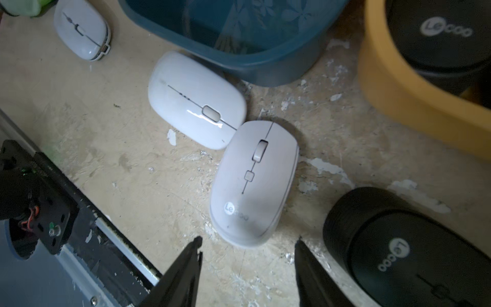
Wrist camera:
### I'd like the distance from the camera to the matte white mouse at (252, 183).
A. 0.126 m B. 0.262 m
A. 0.126 m

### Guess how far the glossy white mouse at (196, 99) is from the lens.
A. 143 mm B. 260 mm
A. 143 mm

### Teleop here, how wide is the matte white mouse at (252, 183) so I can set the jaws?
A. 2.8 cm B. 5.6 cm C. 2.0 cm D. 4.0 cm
B. 5.6 cm

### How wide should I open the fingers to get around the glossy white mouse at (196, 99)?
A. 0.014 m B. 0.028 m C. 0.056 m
C. 0.056 m

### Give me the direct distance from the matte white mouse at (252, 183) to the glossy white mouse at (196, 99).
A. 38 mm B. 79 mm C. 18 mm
B. 79 mm

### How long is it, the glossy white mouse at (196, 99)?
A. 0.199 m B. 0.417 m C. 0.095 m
C. 0.095 m

